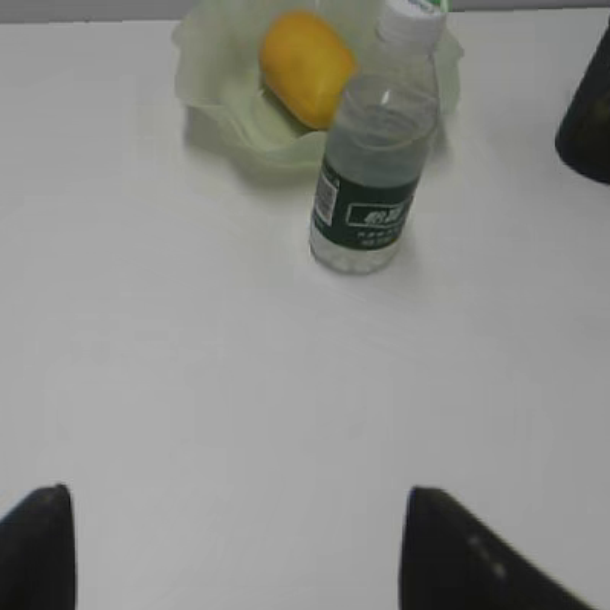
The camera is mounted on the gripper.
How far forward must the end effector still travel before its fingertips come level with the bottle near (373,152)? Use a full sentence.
The approach-axis offset between the TCP and the bottle near (373,152) is 313 mm.
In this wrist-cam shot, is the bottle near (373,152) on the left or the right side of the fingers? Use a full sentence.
To line up with the bottle near (373,152), the gripper must shift right.
